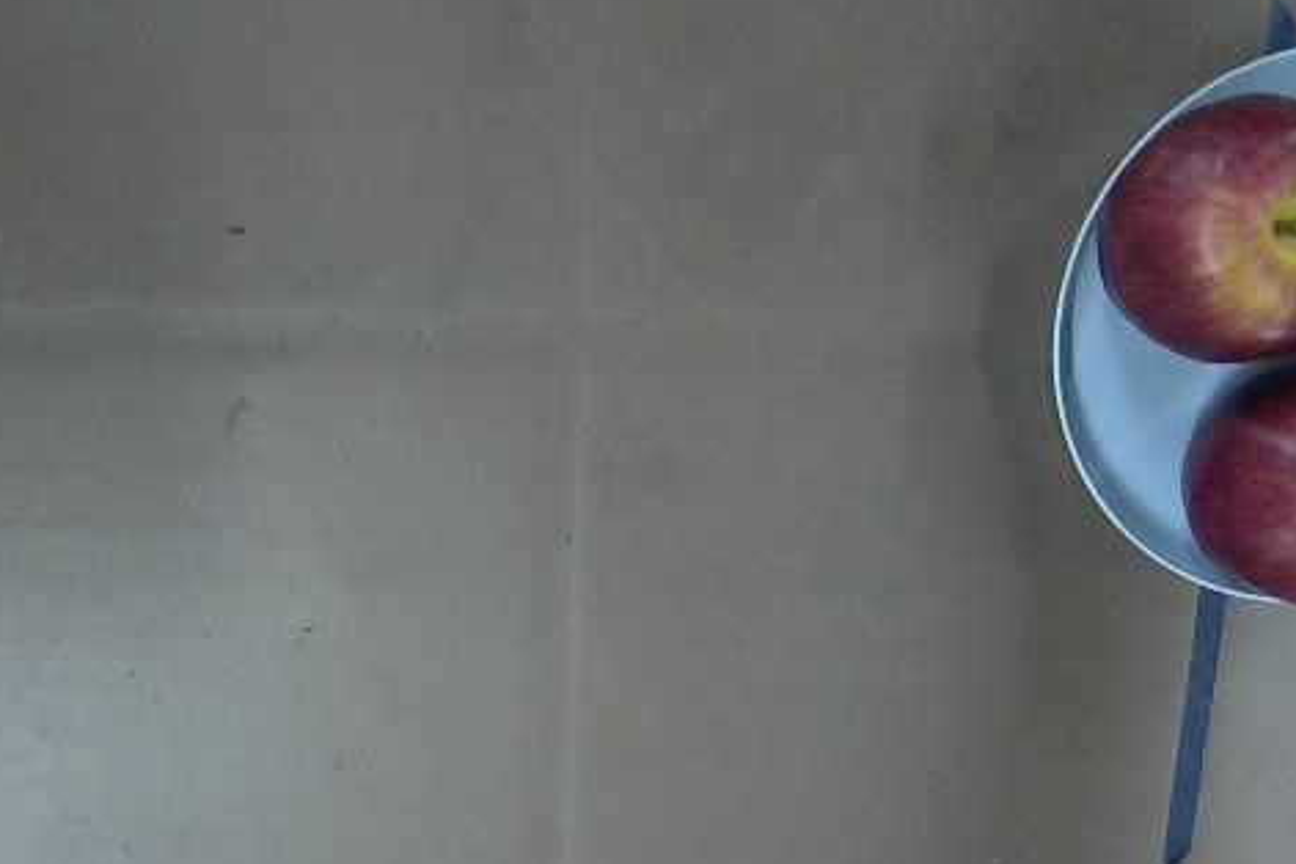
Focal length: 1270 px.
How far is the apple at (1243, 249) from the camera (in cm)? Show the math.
Real size: about 7.6 cm
Opposite edges: (1243, 97), (1243, 359)
Size in pixels = 359 - 97 = 262 px
Depth = focal length * real size / size in pixels = 1270 * 7.6 / 262 = 36.8 cm
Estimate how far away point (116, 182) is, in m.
0.43
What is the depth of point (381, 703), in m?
0.47
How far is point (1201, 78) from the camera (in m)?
0.43
